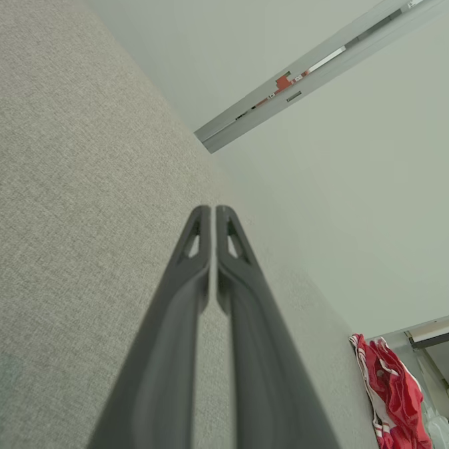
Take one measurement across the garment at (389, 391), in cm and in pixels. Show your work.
Real span ~ 7.8 cm
Opposite edges: (369, 397), (418, 384)
Span in the image = sqrt((418 - 369)**2 + (397 - 384)**2) = 51 px
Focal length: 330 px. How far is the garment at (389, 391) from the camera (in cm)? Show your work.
Depth = focal length * real span / span in the image = 330 * 7.8 / 51 = 50.5 cm
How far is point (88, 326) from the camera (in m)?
0.191
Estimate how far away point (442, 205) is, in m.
0.848
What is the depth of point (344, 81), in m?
0.704
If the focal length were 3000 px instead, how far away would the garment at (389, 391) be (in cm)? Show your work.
Depth = focal length * real span / span in the image = 3000 * 7.8 / 51 = 458.8 cm
